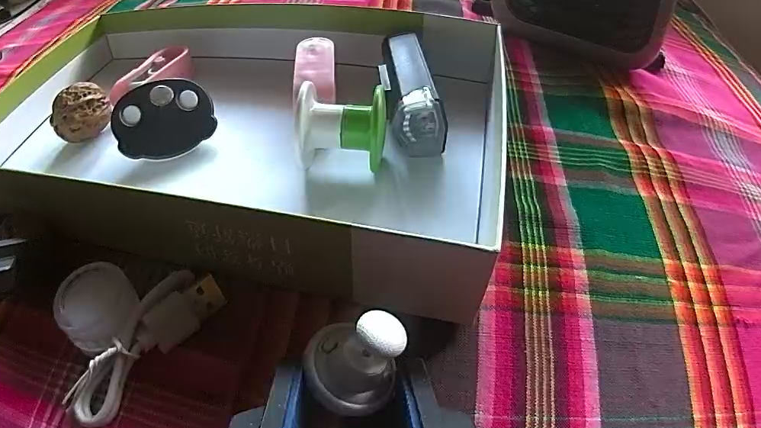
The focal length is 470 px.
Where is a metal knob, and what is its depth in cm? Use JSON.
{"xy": [348, 378], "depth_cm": 11.2}
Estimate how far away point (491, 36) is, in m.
0.199
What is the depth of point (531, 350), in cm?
13.3
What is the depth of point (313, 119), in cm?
16.1
